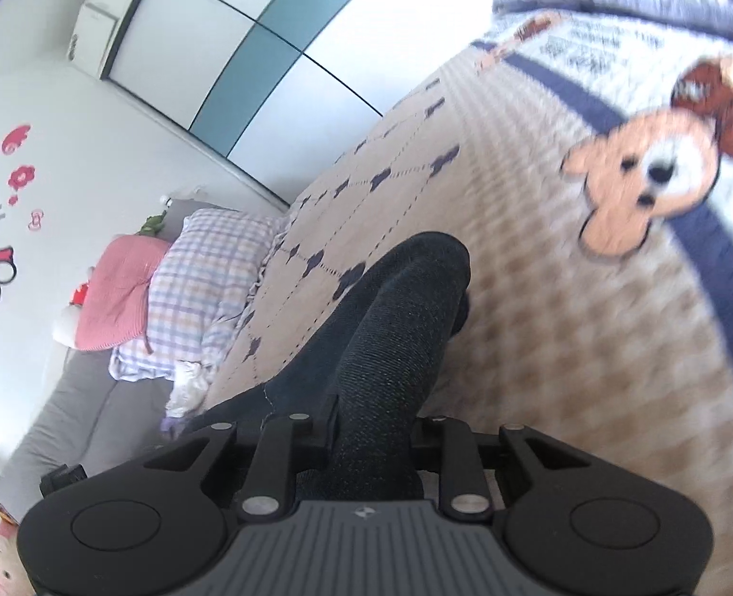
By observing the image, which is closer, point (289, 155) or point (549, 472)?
point (549, 472)

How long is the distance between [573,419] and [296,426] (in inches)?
4.90

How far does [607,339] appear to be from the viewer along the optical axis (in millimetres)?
143

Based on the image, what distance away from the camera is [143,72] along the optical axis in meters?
1.446

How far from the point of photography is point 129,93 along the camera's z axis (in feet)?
5.025

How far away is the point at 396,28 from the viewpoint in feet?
4.059

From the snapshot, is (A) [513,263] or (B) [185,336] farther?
(B) [185,336]

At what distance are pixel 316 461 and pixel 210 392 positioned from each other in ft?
2.544

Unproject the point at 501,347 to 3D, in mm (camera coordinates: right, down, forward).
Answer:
(80, 29, 199)

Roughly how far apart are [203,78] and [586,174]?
6.468 feet

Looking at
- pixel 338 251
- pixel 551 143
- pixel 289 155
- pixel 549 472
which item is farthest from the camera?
pixel 289 155

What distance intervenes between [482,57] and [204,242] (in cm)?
93.8

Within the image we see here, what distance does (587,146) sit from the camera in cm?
22.1

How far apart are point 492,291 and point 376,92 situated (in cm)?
158.0

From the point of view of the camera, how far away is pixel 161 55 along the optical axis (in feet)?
4.509

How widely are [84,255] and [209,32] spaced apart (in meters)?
1.234

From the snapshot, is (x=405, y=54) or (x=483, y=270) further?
(x=405, y=54)

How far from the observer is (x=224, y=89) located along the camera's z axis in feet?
5.058

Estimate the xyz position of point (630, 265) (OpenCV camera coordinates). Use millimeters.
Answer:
(140, -19, 150)

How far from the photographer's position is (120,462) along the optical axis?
65.9cm

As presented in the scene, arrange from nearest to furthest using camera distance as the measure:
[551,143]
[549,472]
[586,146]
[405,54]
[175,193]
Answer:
[549,472], [586,146], [551,143], [405,54], [175,193]

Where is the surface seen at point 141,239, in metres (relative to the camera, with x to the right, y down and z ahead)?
(-0.774, -0.210, 1.042)

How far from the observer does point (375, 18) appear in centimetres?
121.4
